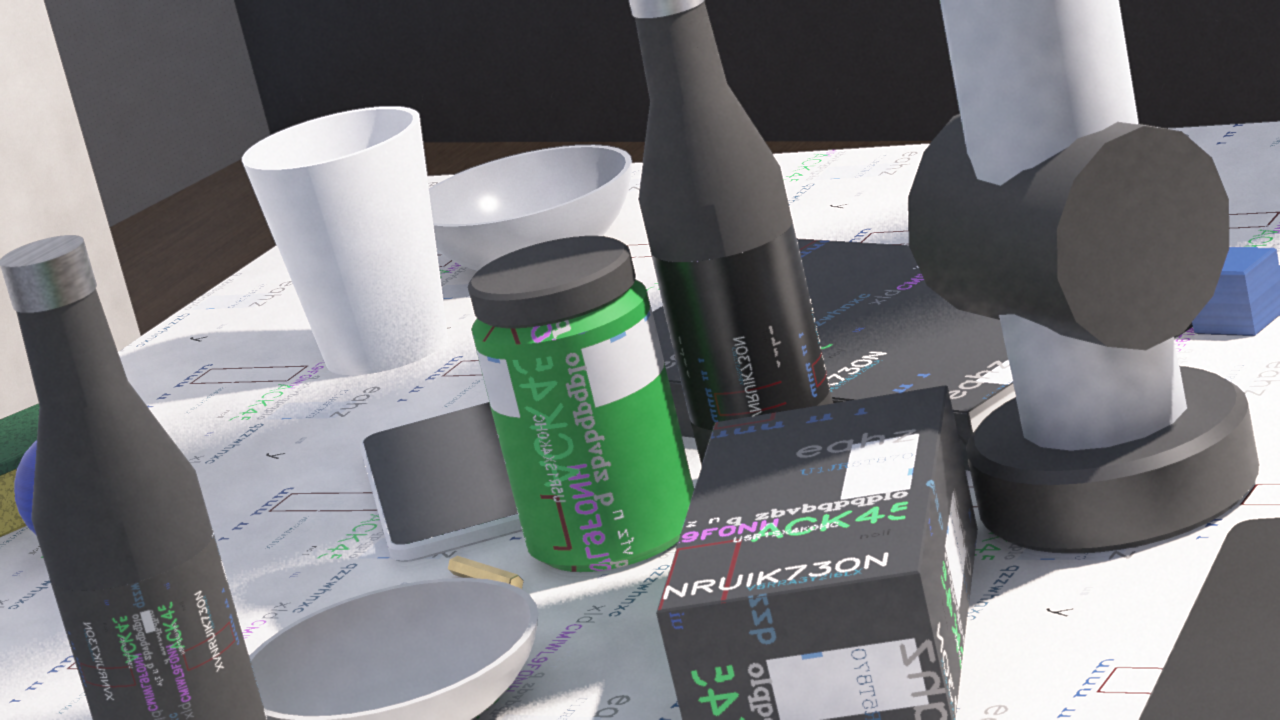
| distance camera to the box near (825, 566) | 1.24 meters |
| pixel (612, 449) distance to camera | 1.43 meters |
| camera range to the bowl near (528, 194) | 1.92 meters |
